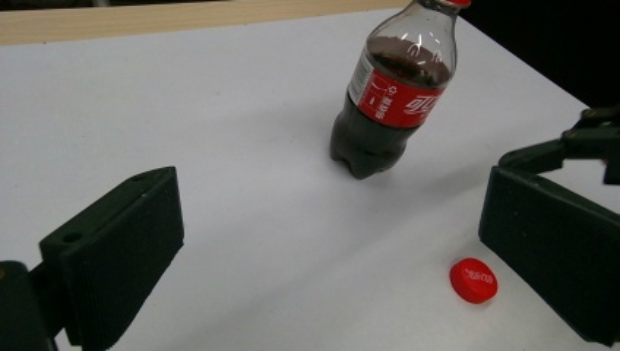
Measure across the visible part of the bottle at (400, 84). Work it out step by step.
Physical size: about 5.6 cm
Edges: (357, 67), (437, 98)
Size in the image = sqrt((437 - 357)^2 + (98 - 67)^2) = 86 px
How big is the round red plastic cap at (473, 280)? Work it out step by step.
Physical size: about 3.1 cm
Edges: (456, 292), (490, 269)
Size in the image = sqrt((490 - 456)^2 + (292 - 269)^2) = 41 px
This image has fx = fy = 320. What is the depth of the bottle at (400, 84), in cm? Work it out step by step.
Depth = focal length * physical size / size in the image = 320 * 5.6 / 86 = 20.8 cm
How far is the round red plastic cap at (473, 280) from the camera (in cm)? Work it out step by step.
Depth = focal length * physical size / size in the image = 320 * 3.1 / 41 = 24.2 cm
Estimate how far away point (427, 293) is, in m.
0.221
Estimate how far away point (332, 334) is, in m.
0.191
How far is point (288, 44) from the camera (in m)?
0.374
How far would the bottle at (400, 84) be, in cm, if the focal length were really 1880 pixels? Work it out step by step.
Depth = focal length * physical size / size in the image = 1880 * 5.6 / 86 = 122.4 cm
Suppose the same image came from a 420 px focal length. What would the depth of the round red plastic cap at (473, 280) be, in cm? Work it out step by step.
Depth = focal length * physical size / size in the image = 420 * 3.1 / 41 = 31.8 cm
